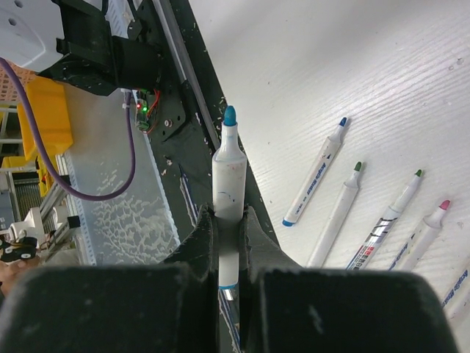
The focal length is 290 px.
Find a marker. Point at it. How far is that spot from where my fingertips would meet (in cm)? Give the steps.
Where the fingertips would meet: pixel (231, 209), depth ≈ 14.9 cm
Marker: pixel (330, 147), depth ≈ 23.8 cm
Ahead = object depth − fingertip depth = 23.8 − 14.9 = 8.9 cm
Right of the fingertips ≈ 8.2 cm
Down from the fingertips ≈ -4.2 cm
Total distance = √(ahead² + right² + down²) = √(8.9² + 8.2² + (-4.2)²) = 12.8 cm
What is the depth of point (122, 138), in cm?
50.1
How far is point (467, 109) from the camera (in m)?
0.180
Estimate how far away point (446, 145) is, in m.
0.189
